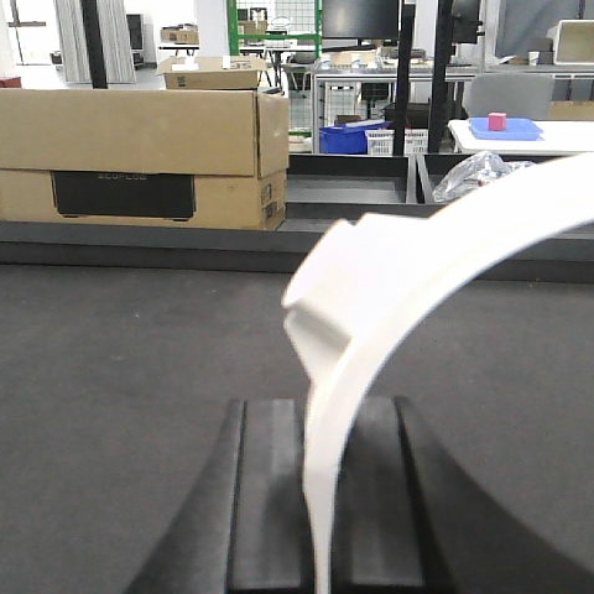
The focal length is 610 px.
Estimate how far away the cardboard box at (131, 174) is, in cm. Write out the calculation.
Real size ≈ 21.4 cm
Endpoints: (130, 223), (134, 91)
Size in pixels = √((134 − 130)² + (223 − 91)²) = 132 px
Depth = focal length × real size ÷ size in pixels = 610 × 21.4 ÷ 132 = 98.9 cm
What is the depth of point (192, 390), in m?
0.719
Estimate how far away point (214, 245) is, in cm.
100.0
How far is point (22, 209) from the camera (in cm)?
104.1
